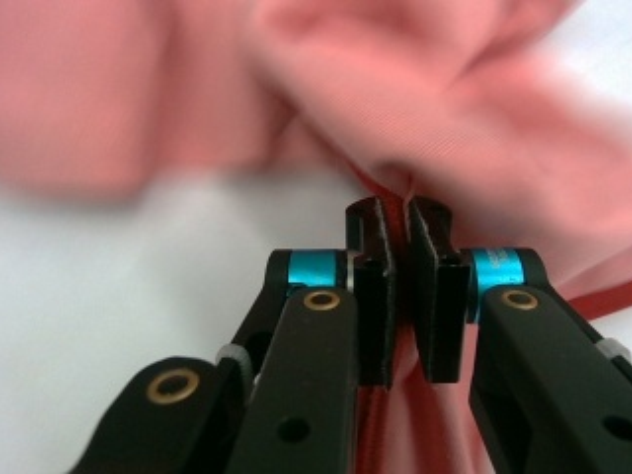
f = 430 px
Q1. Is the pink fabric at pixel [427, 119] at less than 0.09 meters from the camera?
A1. no

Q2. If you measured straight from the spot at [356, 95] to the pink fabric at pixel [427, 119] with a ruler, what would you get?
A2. Roughly 0.020 meters.

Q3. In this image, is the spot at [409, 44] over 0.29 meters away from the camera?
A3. no

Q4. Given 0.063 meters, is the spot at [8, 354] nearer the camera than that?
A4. no

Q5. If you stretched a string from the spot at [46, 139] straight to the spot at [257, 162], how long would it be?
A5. 0.069 meters

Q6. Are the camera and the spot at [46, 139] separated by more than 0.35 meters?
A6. no

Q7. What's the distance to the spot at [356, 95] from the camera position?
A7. Approximately 0.111 meters.

